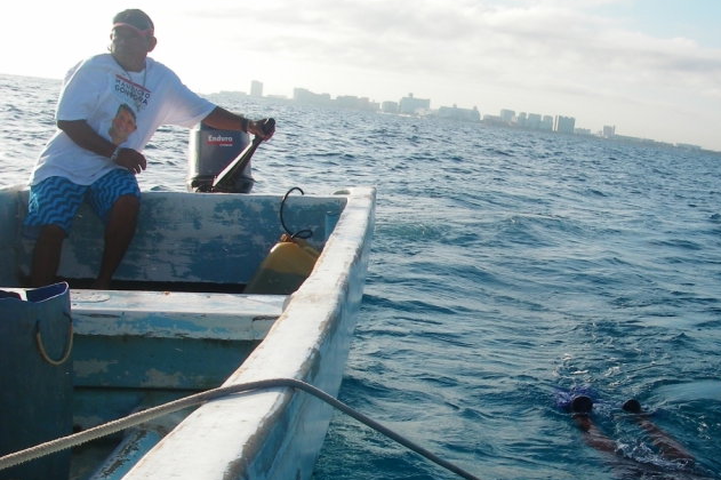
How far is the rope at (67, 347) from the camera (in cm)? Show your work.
Edges: (69, 316), (51, 365)
Real size: about 16.0 cm
Size in pixels = sqrt((69 - 51)^2 + (365 - 316)^2) = 52 px
Focal length: about 760 px
Distance from the camera = focal length * real size / size in pixels = 760 * 16.0 / 52 = 233.8 cm
